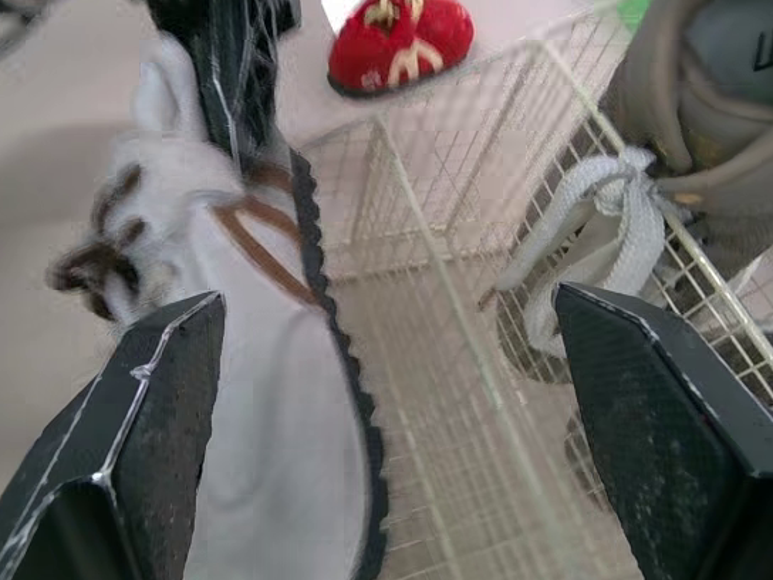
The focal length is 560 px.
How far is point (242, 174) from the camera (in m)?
0.17
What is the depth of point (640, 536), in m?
0.07
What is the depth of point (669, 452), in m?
0.07
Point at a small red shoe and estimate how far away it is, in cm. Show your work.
Position in the image: (405, 34)
Endpoints: (330, 60), (464, 9)
Size in pixels = √((464 − 330)² + (60 − 9)²) = 143 px
Real size ≈ 11.9 cm
Distance from the camera = focal length × real size / size in pixels = 560 × 11.9 / 143 = 46.6 cm
